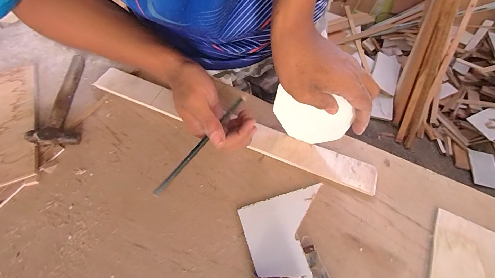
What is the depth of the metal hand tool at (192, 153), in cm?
29.4
